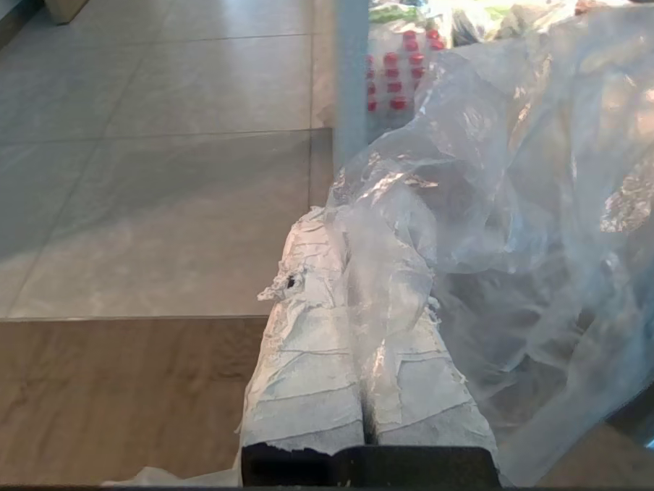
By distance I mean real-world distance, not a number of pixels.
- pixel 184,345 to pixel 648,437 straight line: 754 millimetres
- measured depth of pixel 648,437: 714 millimetres
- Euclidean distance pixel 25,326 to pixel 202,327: 350 millimetres
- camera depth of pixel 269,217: 1063 millimetres
